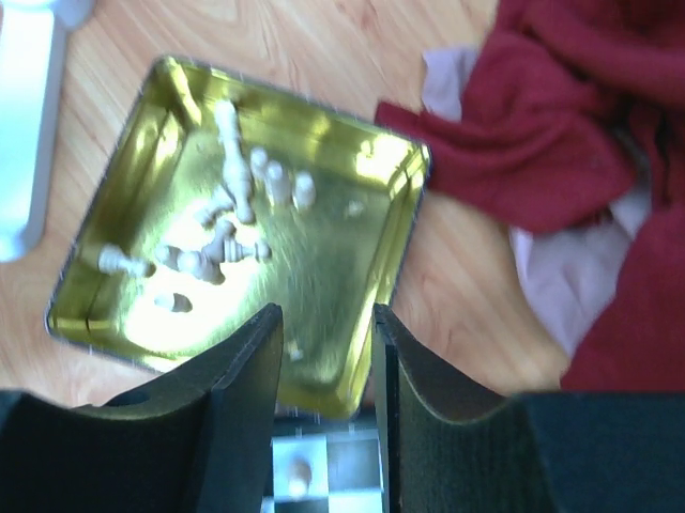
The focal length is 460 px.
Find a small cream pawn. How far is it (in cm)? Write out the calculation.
Location: (113, 262)
Endpoints: (97, 257), (148, 264)
Apparent size = √((148 − 97)² + (264 − 257)²) = 51 px
True size ≈ 2.9 cm
Depth = focal length × true size ÷ apparent size = 460 × 2.9 ÷ 51 = 26.2 cm
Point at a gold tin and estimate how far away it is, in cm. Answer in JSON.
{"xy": [328, 275], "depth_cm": 30.4}
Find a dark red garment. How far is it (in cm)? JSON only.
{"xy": [684, 68], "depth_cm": 19.1}
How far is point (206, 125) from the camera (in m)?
0.309
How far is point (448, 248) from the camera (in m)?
0.321
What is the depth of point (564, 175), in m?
0.257
